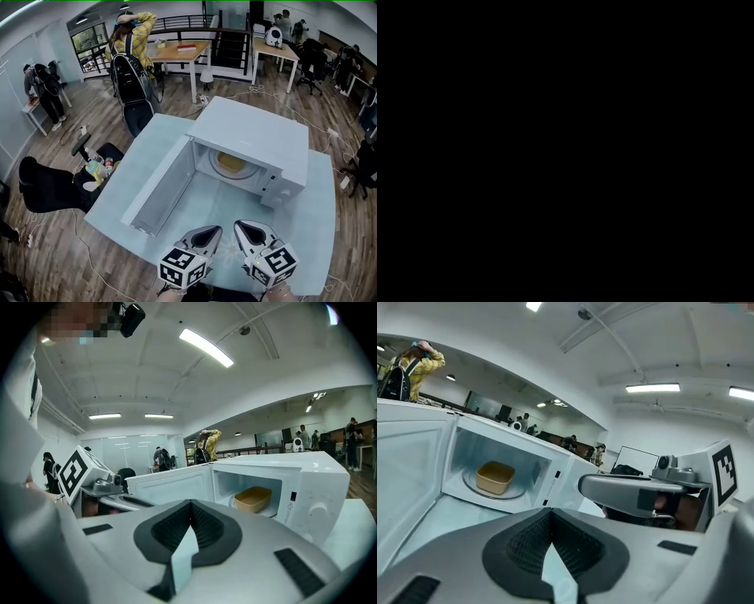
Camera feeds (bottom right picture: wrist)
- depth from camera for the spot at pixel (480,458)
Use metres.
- 0.484 metres.
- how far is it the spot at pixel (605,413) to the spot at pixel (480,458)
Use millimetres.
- 4107 millimetres.
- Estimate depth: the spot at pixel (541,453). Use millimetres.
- 323 millimetres.
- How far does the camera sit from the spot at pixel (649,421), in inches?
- 128.8 inches.
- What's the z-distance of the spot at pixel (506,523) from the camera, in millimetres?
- 69 millimetres.
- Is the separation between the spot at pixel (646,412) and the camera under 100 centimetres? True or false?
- False.
